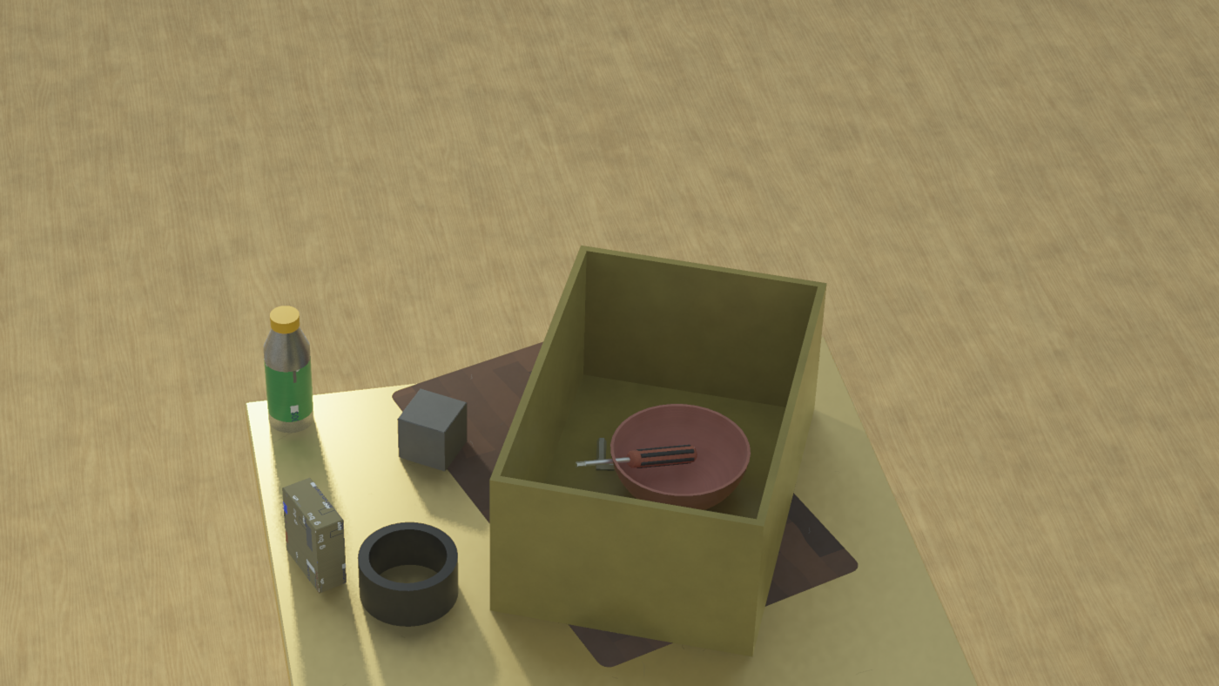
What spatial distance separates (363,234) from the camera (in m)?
4.432

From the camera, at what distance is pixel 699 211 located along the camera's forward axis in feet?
14.794

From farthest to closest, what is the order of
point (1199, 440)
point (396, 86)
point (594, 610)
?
1. point (396, 86)
2. point (1199, 440)
3. point (594, 610)

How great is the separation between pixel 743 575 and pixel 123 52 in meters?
2.714

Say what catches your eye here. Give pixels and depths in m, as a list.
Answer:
- bowl [683,480]: 2.704 m

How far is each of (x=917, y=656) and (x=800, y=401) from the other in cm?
27.9

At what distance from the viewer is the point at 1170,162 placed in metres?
4.665

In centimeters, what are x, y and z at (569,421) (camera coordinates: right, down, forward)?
(-4.2, 8.3, 277.8)

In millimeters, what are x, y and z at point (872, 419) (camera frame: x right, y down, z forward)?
(409, 119, 4091)

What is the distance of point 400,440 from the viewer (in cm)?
271.4

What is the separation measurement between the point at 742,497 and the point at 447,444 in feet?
1.010

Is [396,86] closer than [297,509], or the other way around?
[297,509]

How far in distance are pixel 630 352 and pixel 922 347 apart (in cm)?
150.7

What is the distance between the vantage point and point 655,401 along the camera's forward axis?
280.7 cm

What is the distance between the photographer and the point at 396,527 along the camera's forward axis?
2.577 meters

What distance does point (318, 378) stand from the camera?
4.133 m

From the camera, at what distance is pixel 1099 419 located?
161.65 inches

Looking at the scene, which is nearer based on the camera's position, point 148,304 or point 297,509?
point 297,509
